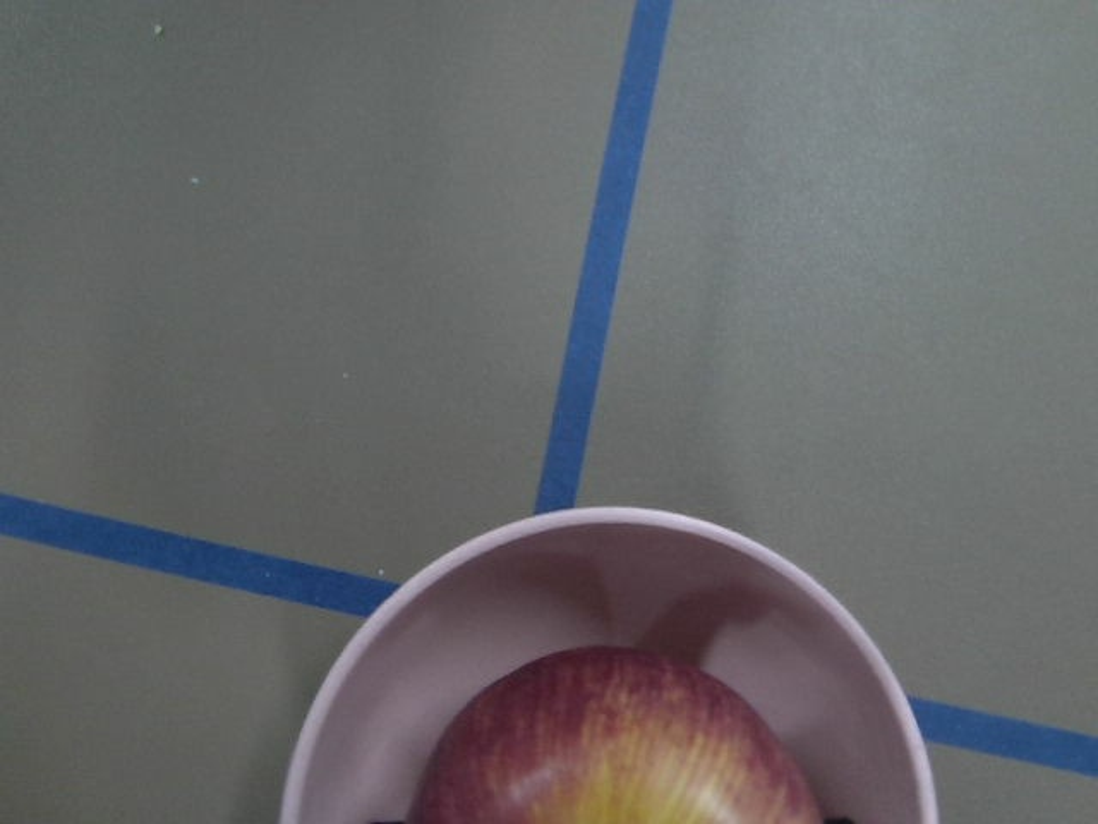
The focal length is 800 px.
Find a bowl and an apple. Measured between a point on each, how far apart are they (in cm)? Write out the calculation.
Bowl: pixel (649, 579), depth: about 17.6 cm
Apple: pixel (592, 733), depth: about 14.1 cm
Offset across the image: about 2.5 cm
Depth offset = 17.6 - 14.1 = 3.5 cm
Distance = sqrt(offset across the image^2 + depth offset^2) = sqrt(2.5^2 + 3.5^2) = 4.3 cm
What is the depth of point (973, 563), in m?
0.21
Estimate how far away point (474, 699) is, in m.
0.16
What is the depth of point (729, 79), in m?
0.22
